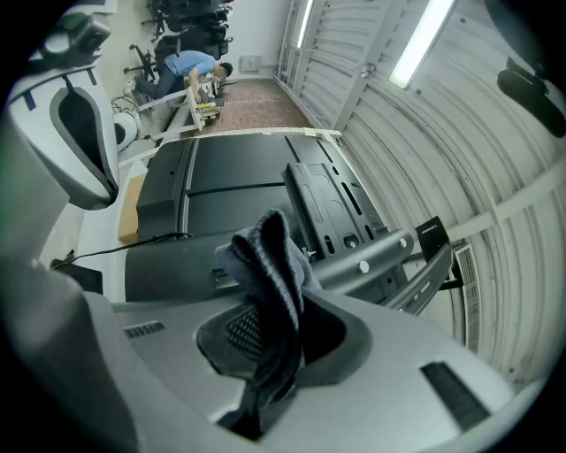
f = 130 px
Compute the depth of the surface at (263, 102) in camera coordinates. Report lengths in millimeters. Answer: approx. 2335 mm
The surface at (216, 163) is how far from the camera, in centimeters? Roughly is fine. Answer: approx. 33 cm
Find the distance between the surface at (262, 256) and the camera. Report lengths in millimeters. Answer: approx. 76 mm
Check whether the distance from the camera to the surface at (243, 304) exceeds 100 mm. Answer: no
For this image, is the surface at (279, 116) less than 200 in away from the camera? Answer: yes
